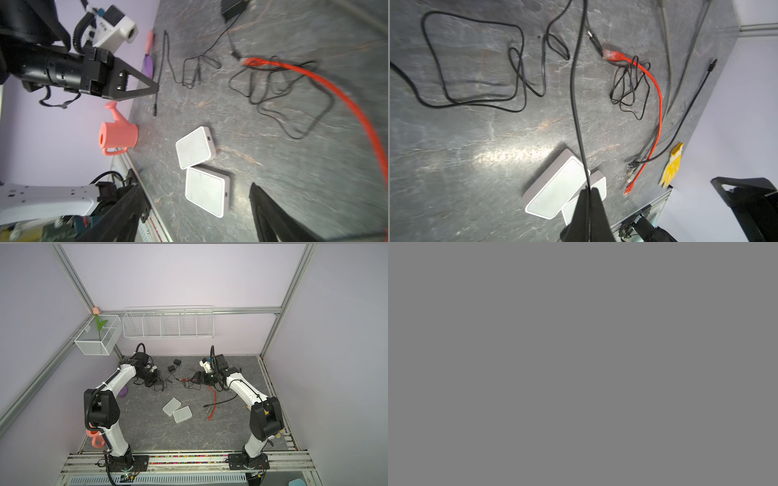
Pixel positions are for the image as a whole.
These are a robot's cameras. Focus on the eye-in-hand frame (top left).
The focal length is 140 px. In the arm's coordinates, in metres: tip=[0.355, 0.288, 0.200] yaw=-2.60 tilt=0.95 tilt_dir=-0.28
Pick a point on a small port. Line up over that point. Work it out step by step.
Small port: at (208, 138)
Spot straight below the gripper: (271, 163)
Gap right in the picture ~ -0.122 m
Gap up in the picture ~ 0.041 m
Picture right, in the arm's axes = (cos(yaw), sin(yaw)) = (cos(-2.60), sin(-2.60)) = (-0.857, -0.516)
Picture up, in the arm's axes = (-sin(yaw), cos(yaw)) = (0.516, -0.857)
Move = gap right * picture right + gap up * picture up = -0.122 * (-0.857, -0.516) + 0.041 * (0.516, -0.857) = (0.126, 0.028) m
Goal = tip + move = (0.355, 0.288) + (0.126, 0.028) = (0.481, 0.316) m
Length of the move = sqrt(0.126**2 + 0.028**2) = 0.129 m
Lined up before moving (within 0.02 m)? 0.129 >= 0.02, so no
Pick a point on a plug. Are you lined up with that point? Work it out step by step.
Plug: at (154, 108)
Spot straight below the gripper: (271, 163)
Gap right in the picture ~ -0.375 m
Gap up in the picture ~ 0.150 m
Picture right, in the arm's axes = (cos(yaw), sin(yaw)) = (cos(-2.60), sin(-2.60)) = (-0.857, -0.516)
Picture up, in the arm's axes = (-sin(yaw), cos(yaw)) = (0.516, -0.857)
Move = gap right * picture right + gap up * picture up = -0.375 * (-0.857, -0.516) + 0.150 * (0.516, -0.857) = (0.399, 0.065) m
Goal = tip + move = (0.355, 0.288) + (0.399, 0.065) = (0.754, 0.353) m
Length of the move = sqrt(0.399**2 + 0.065**2) = 0.404 m
Lined up (within 0.02 m)? 0.404 >= 0.02, so no
